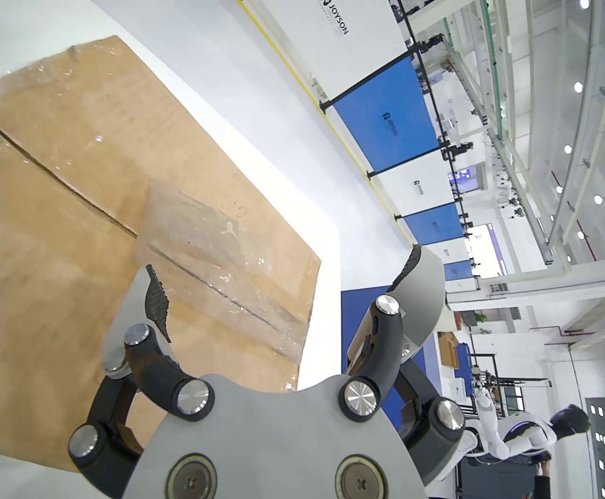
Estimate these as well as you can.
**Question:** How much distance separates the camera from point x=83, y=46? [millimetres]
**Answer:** 148 millimetres.

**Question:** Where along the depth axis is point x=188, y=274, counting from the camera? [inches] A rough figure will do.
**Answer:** 7 inches.

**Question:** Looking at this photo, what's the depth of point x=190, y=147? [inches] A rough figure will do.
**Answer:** 8 inches.

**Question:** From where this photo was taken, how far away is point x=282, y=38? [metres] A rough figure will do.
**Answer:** 2.24 metres.

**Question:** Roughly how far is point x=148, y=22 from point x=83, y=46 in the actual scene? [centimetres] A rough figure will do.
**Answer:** 162 centimetres.

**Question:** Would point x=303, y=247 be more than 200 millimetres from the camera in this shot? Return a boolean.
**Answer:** True

